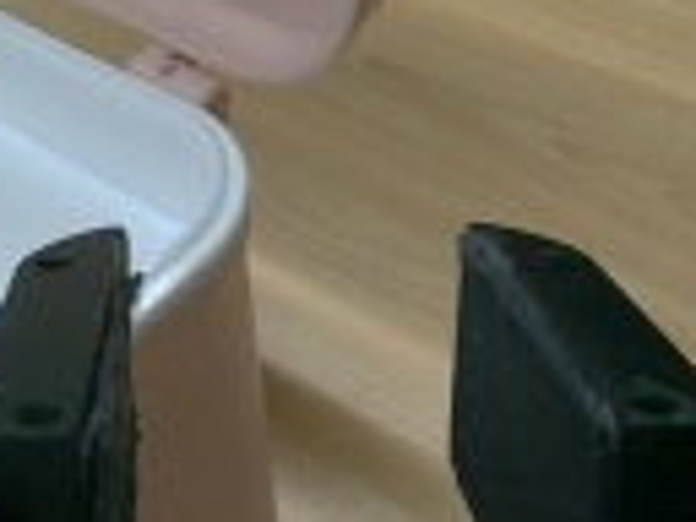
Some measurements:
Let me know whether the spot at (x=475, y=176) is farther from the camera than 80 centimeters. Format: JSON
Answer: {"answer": false}
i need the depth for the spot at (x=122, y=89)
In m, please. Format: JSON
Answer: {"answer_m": 0.213}
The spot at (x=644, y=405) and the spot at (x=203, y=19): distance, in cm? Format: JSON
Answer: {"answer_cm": 15.1}
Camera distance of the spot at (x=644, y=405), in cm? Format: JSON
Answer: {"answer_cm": 7.6}
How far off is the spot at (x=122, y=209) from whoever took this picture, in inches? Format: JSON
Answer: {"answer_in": 8.8}
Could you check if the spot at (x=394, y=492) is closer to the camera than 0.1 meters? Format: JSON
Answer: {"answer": false}
